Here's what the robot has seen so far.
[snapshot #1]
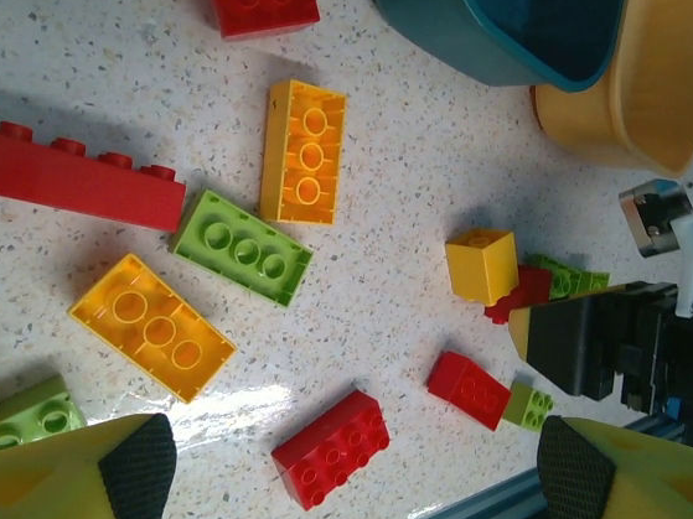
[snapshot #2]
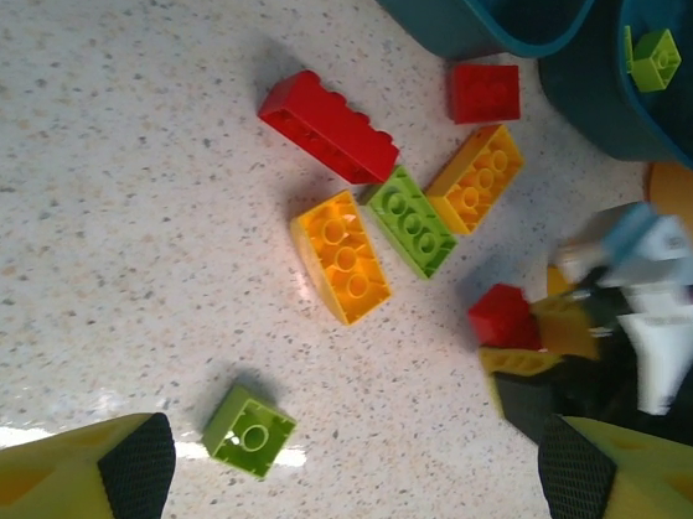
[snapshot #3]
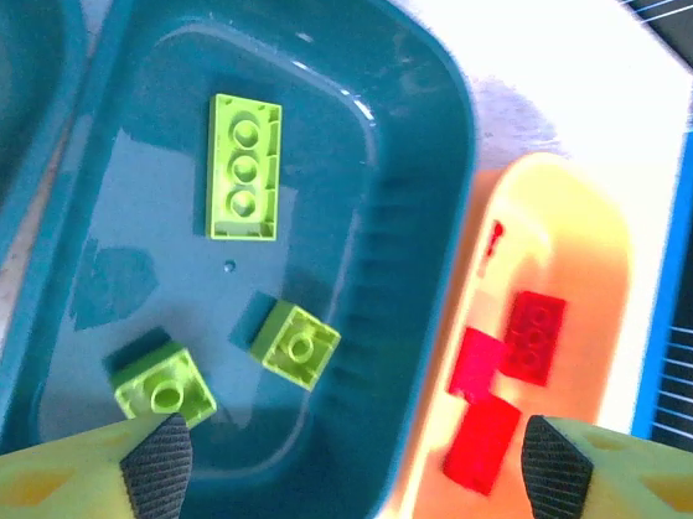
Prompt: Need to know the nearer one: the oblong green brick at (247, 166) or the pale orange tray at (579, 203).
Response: the oblong green brick

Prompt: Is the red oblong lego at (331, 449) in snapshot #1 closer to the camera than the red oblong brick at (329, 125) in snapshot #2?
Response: no

